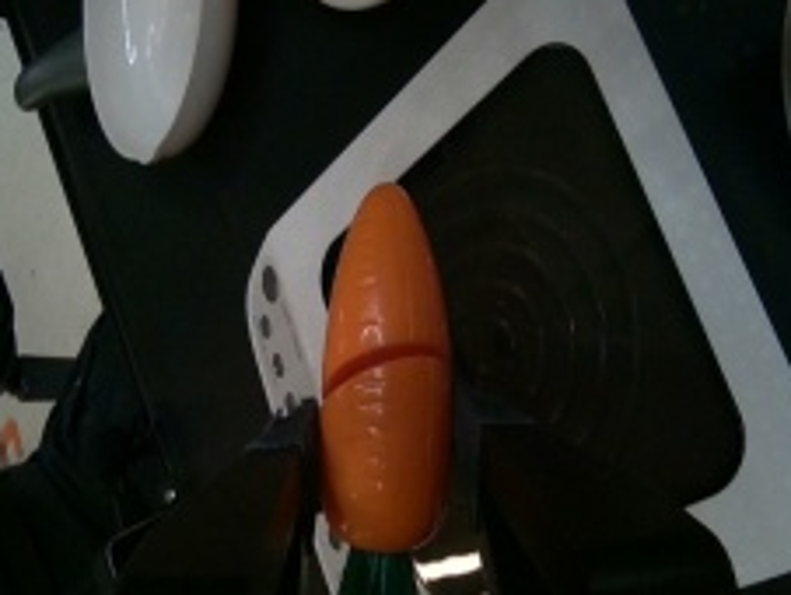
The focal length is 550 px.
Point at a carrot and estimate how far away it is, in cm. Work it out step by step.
Position in the image: (386, 362)
Edge pixels: (323, 369), (449, 369)
Apparent size = 449 − 323 = 126 px
Actual size ≈ 3.2 cm
Distance = focal length × actual size / apparent size = 550 × 3.2 / 126 = 14.0 cm
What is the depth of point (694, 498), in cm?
16.1
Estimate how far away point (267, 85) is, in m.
0.28
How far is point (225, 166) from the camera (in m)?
0.30
